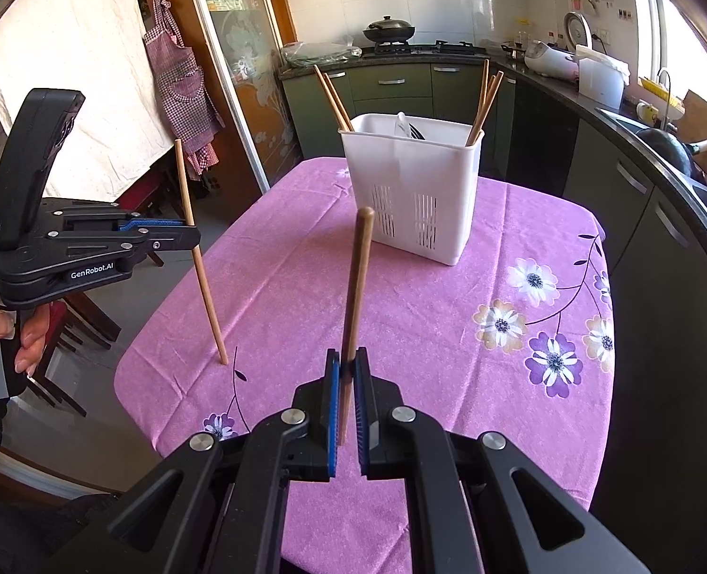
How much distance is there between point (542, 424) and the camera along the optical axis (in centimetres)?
20.7

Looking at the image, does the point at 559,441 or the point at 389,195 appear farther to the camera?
the point at 389,195

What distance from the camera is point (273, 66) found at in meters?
1.328

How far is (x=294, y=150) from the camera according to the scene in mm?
1745

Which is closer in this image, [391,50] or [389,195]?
[389,195]

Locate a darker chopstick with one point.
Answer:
(357, 281)

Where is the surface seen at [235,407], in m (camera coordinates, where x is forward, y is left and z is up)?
(0.267, 0.121, -0.126)

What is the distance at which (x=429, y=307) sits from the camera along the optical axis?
311mm

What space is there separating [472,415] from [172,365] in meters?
0.345

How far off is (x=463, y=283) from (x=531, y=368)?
125 mm

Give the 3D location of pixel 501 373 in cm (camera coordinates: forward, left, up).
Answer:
(24.9, -14.5, -8.3)

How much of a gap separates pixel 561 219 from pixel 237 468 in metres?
0.498

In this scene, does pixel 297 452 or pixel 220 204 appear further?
pixel 220 204

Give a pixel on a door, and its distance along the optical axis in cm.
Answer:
(259,96), 123.7 cm

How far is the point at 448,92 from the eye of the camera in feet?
4.438

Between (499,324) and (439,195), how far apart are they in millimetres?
148

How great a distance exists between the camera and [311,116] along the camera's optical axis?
1.588 meters

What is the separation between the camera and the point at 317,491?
0.206 meters

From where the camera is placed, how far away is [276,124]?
1.452 metres
